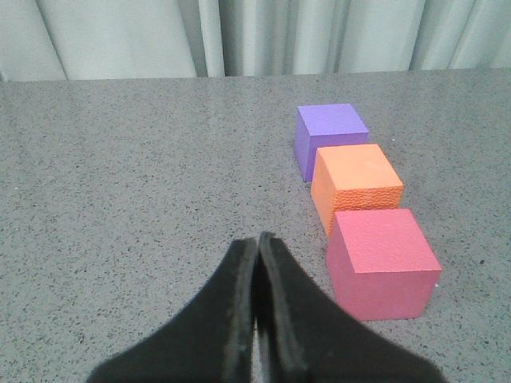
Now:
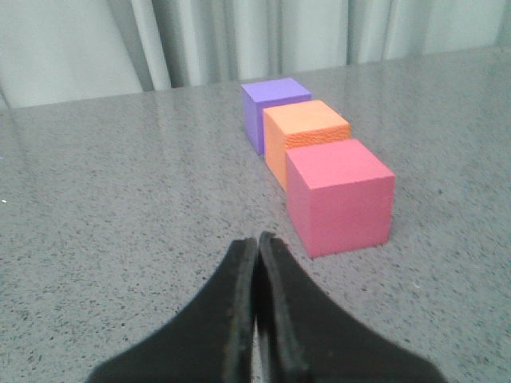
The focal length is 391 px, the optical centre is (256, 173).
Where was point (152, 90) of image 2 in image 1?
[205, 76]
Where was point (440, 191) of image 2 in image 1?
[482, 262]
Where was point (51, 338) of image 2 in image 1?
hidden
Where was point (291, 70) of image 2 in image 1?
[349, 70]
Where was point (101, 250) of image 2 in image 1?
[150, 275]
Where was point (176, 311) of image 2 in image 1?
hidden
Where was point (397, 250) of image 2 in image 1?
[427, 328]
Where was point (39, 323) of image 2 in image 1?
[95, 348]
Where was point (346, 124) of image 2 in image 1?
[400, 185]
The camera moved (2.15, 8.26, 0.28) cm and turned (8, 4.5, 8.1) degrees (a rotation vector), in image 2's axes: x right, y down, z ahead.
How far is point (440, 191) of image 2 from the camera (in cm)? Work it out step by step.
In image 1: (482, 262)
Lens distortion: small
With the camera's turn undone = (482, 262) rotated by (-8, -4.5, -8.1) degrees = (464, 285)
Parallax in y = 285 - 191 = 94 px
Pixels from centre = 285 - 173 = 112 px
Depth = (focal length * move down - pixels from centre * move ahead) / parallax = (391 * 8.26 - 112 * 0.28) / 94 = (3229.66 - 31.36) / 94 = 3198.3 / 94 = 34.0 cm
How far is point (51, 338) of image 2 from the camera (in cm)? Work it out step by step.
In image 1: hidden, so can't triangulate
Depth by eye: about 23.4 cm
